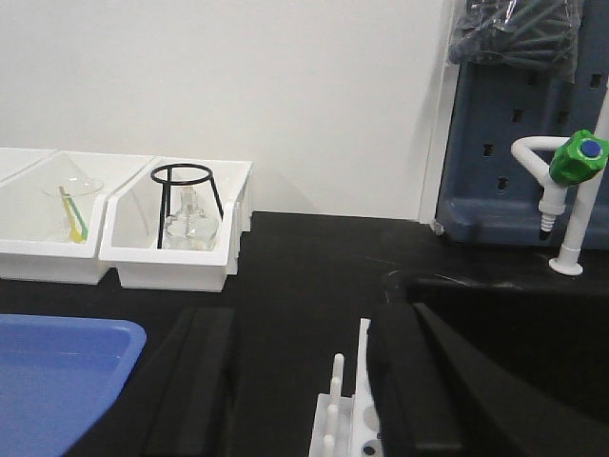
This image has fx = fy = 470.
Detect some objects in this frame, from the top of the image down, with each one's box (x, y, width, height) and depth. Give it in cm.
clear plastic bag: [448, 0, 134, 82]; 62.2 cm
blue pegboard: [437, 0, 172, 249]; 77.6 cm
green lab faucet: [512, 99, 97, 177]; 43.0 cm
white plastic bin: [0, 151, 152, 133]; 57.0 cm
white plastic bin: [100, 157, 152, 134]; 61.2 cm
clear glass bottle: [163, 186, 56, 64]; 64.3 cm
black sink: [368, 272, 241, 185]; 8.4 cm
blue tray: [0, 314, 146, 143]; 46.0 cm

